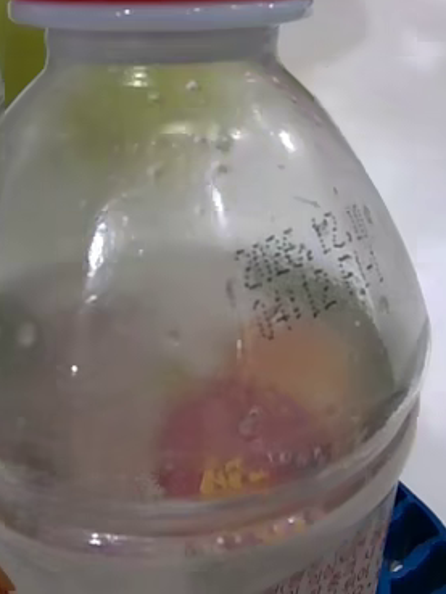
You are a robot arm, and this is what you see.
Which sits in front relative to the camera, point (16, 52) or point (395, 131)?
point (16, 52)
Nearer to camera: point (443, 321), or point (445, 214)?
point (443, 321)
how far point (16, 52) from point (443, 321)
around 11.0 inches
